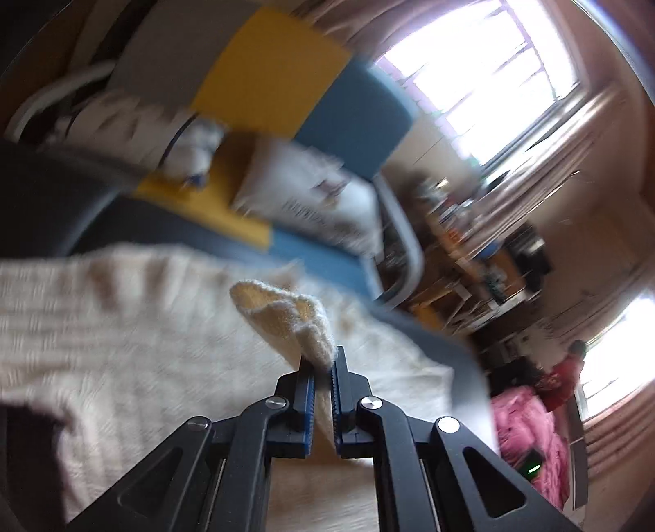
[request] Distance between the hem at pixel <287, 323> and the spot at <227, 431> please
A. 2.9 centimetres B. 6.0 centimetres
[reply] B. 6.0 centimetres
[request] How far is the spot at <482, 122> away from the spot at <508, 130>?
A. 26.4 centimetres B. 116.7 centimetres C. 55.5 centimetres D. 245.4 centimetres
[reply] A. 26.4 centimetres
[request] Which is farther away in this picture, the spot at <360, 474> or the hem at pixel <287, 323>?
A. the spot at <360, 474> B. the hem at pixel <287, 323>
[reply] A. the spot at <360, 474>
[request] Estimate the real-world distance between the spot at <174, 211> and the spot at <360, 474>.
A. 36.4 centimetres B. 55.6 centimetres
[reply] A. 36.4 centimetres
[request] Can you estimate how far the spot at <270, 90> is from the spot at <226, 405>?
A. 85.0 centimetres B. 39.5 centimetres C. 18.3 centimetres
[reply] A. 85.0 centimetres
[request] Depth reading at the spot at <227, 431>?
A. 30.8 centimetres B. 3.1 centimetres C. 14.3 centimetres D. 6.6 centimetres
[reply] D. 6.6 centimetres
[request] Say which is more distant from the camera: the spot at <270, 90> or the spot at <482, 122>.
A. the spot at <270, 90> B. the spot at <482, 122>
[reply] B. the spot at <482, 122>
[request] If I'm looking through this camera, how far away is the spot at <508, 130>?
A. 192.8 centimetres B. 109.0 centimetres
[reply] B. 109.0 centimetres
